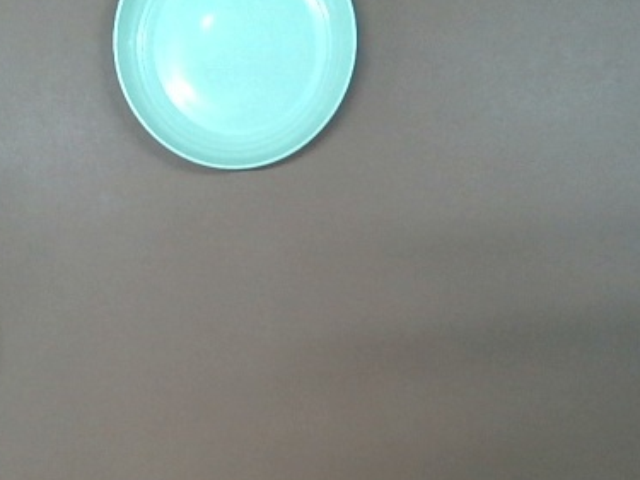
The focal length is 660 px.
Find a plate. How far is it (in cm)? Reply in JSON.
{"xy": [232, 21], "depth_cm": 55.2}
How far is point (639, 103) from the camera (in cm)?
56.6
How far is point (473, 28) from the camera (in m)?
0.554
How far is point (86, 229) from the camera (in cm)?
59.7
